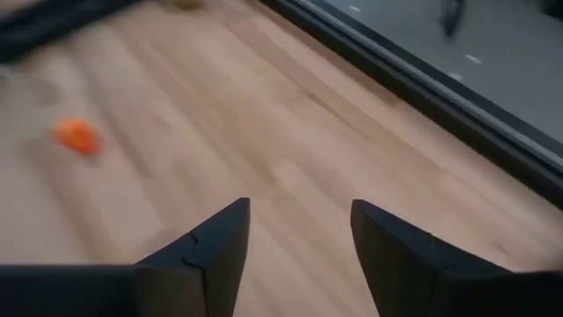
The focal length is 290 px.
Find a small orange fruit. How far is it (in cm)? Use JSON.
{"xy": [75, 131], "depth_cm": 26.5}
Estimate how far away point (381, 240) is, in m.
0.081
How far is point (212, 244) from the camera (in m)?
0.068
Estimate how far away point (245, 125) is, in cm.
28.9
